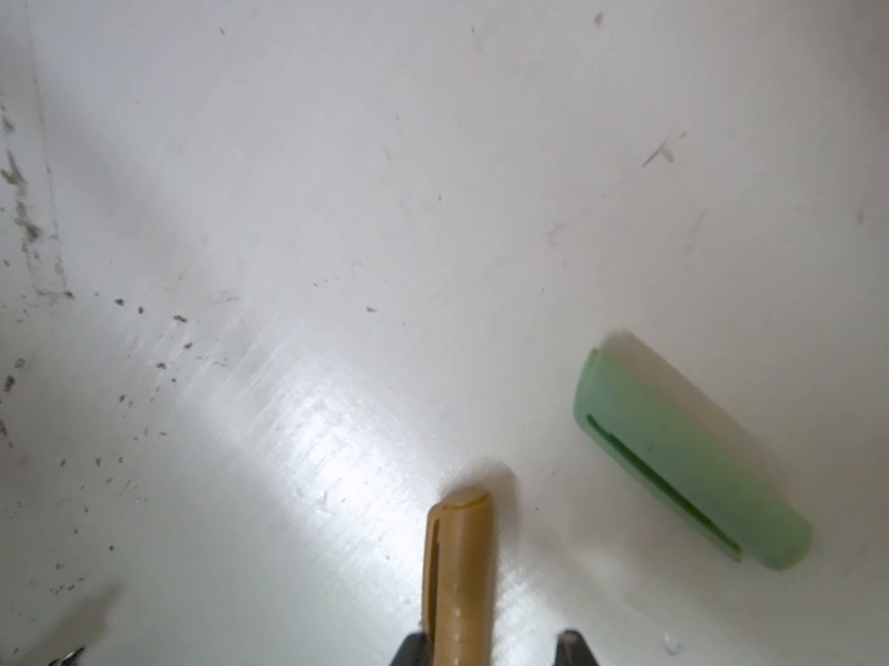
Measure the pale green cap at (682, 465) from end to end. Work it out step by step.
Physical span: about 5.8 cm
Edge pixels: (580, 374), (794, 564)
Span in pixels = sqrt((794 - 580)^2 + (564 - 374)^2) = 286 px
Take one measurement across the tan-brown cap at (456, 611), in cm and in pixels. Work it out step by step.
Physical span: about 1.8 cm
Edge pixels: (421, 610), (494, 613)
Span in pixels = sqrt((494 - 421)^2 + (613 - 610)^2) = 73 px
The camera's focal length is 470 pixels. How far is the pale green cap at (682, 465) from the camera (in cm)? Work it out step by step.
Distance from the camera = focal length * physical span / span in pixels = 470 * 5.8 / 286 = 9.5 cm
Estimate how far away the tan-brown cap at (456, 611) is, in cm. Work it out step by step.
Distance from the camera = focal length * physical span / span in pixels = 470 * 1.8 / 73 = 11.6 cm
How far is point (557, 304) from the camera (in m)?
0.107
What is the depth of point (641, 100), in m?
0.098
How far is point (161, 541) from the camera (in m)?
0.136
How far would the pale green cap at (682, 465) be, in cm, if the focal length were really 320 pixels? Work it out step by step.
Distance from the camera = focal length * physical span / span in pixels = 320 * 5.8 / 286 = 6.5 cm
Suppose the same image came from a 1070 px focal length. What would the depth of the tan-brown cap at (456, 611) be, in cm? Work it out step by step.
Distance from the camera = focal length * physical span / span in pixels = 1070 * 1.8 / 73 = 26.4 cm
